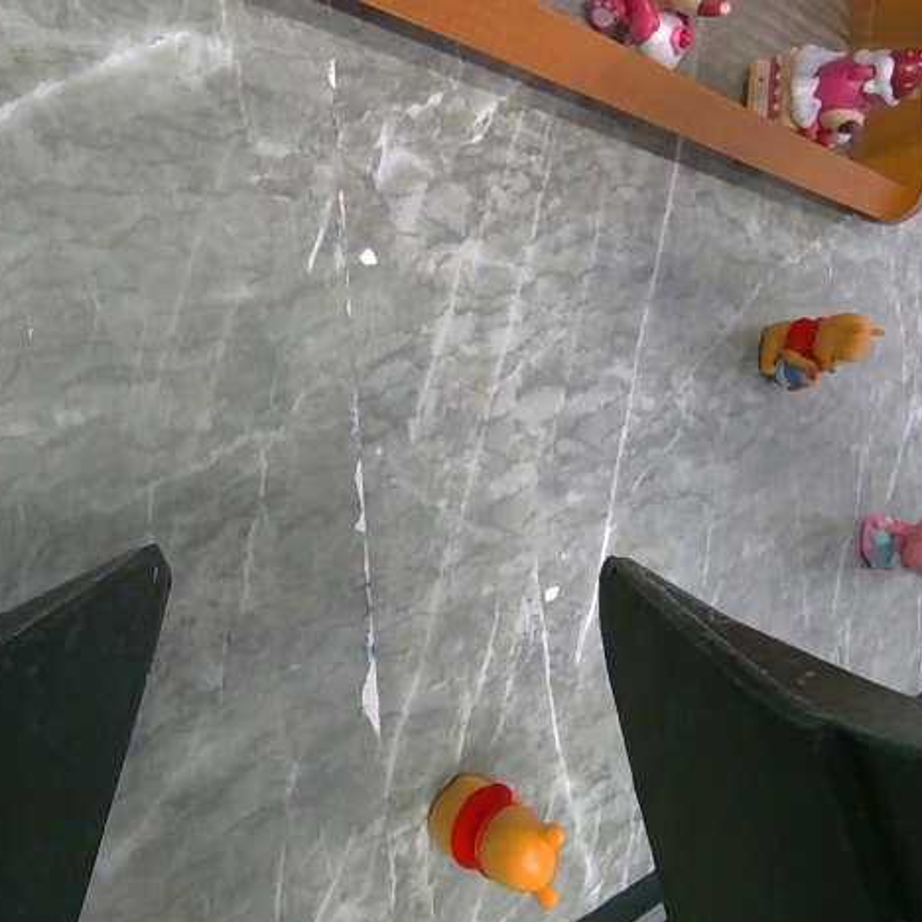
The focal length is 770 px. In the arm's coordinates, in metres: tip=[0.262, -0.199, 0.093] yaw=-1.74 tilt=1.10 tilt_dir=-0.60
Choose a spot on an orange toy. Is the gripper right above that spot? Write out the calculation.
Orange toy: at (493, 836)
Going straight down, the gripper lands at: (203, 555)
Error right in the image ~ 0.084 m
Error up in the image ~ -0.086 m
Image right, in the arm's axes = (cos(yaw), sin(yaw)) = (cos(-1.74), sin(-1.74)) = (-0.168, -0.986)
Image up, in the arm's axes = (-sin(yaw), cos(yaw)) = (0.986, -0.168)
Move = error right * image right + error up * image up = 0.084 * (-0.168, -0.986) + (-0.086) * (0.986, -0.168) = (-0.099, -0.068) m
New position = tip + move = (0.262, -0.199) + (-0.099, -0.068) = (0.163, -0.267) m
Distance to move = sqrt((-0.099)**2 + (-0.068)**2) = 0.120 m
Lined up (within 0.02 m)? 0.120 >= 0.02, so no
